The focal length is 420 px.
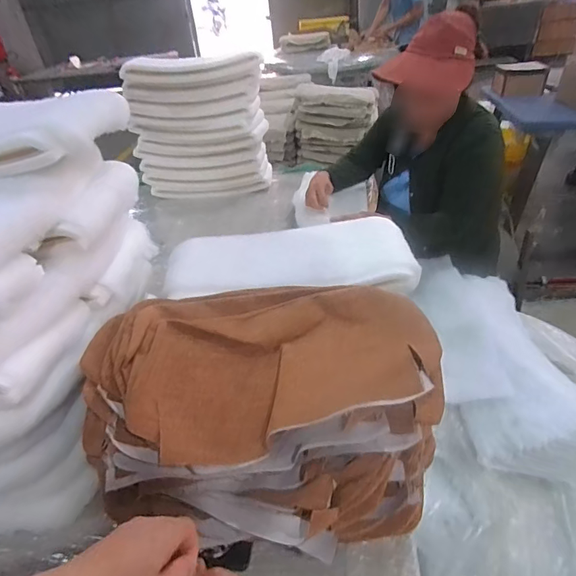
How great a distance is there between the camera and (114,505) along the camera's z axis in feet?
1.674

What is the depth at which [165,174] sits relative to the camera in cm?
159.7

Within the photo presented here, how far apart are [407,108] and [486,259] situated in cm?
55.9

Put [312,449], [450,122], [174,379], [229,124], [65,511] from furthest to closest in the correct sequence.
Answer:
[229,124], [450,122], [65,511], [174,379], [312,449]

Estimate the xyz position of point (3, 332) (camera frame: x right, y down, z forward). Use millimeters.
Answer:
(-350, 55, 520)

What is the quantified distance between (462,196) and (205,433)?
1.091m

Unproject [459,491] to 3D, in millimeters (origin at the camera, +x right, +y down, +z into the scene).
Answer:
(348, 415, 864)

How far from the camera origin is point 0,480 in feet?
1.888

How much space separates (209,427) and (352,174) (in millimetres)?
1136

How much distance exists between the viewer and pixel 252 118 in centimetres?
143.5

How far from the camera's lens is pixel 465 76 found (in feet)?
3.771

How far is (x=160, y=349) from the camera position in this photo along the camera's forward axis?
1.977 feet

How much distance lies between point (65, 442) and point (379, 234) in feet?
2.131

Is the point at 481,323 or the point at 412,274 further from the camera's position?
the point at 481,323

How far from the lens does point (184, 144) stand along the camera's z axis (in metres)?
1.546

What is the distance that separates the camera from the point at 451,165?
1268mm

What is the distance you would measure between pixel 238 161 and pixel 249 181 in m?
0.092

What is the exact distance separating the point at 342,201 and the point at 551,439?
860mm

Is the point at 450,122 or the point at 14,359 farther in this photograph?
the point at 450,122

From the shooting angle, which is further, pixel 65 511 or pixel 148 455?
pixel 65 511

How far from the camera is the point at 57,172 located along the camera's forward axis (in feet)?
1.950

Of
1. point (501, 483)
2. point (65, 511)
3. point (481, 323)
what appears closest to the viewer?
point (65, 511)

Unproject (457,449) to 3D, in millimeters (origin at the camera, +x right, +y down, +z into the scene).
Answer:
(366, 347, 916)
